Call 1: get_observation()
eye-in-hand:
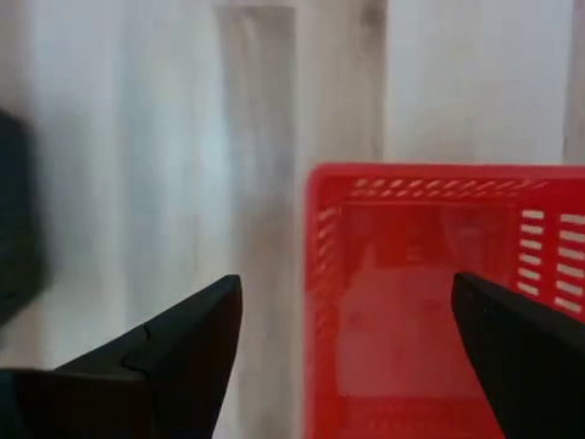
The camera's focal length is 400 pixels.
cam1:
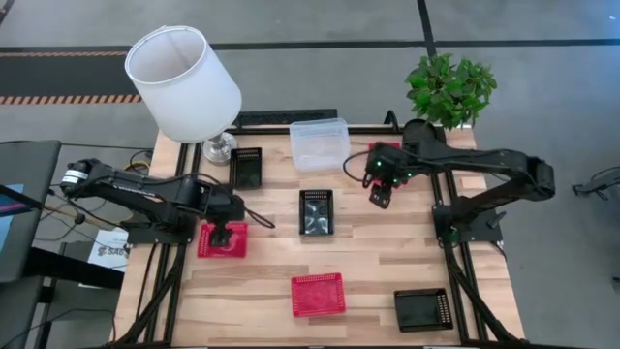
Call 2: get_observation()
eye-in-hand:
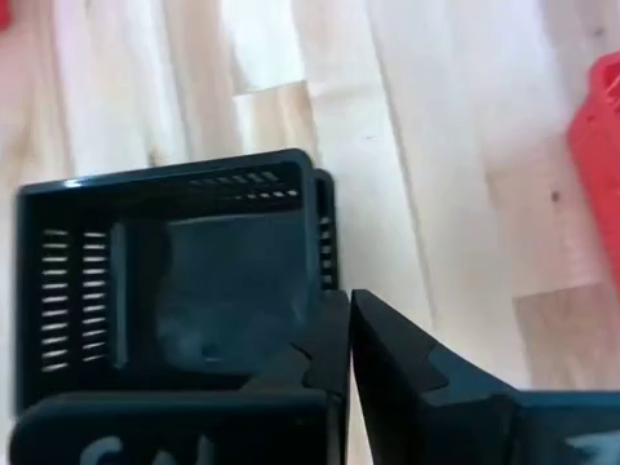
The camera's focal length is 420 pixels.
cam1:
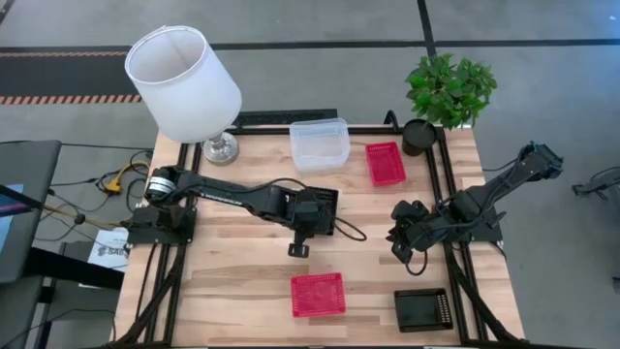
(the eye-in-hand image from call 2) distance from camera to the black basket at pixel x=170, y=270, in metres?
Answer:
The distance between the lens and the black basket at pixel x=170, y=270 is 0.24 m.
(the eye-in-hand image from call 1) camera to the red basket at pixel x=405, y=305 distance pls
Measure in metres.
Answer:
The distance between the camera and the red basket at pixel x=405, y=305 comes out to 0.20 m.
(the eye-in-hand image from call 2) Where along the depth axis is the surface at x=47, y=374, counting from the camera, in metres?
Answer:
The estimated depth of the surface at x=47, y=374 from the camera is 0.20 m.
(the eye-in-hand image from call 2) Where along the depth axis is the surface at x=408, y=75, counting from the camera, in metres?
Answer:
The surface at x=408, y=75 sits 0.24 m from the camera.
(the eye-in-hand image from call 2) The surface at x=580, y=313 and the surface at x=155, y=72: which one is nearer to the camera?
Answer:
Depth-wise, of the surface at x=580, y=313 and the surface at x=155, y=72, the nearer is the surface at x=580, y=313.
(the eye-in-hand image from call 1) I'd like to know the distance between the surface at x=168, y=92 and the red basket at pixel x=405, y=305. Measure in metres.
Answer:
The distance of the surface at x=168, y=92 from the red basket at pixel x=405, y=305 is about 0.16 m.
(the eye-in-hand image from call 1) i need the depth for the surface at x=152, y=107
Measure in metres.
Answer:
From the lens, the surface at x=152, y=107 is about 0.20 m away.
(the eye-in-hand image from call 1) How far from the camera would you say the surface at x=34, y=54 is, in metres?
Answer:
The estimated depth of the surface at x=34, y=54 from the camera is 0.20 m.
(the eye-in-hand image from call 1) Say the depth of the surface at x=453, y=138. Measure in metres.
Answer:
From the look of it, the surface at x=453, y=138 is 0.19 m from the camera.
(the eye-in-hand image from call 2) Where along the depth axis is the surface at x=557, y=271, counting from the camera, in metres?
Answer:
The z-distance from the camera to the surface at x=557, y=271 is 0.22 m.
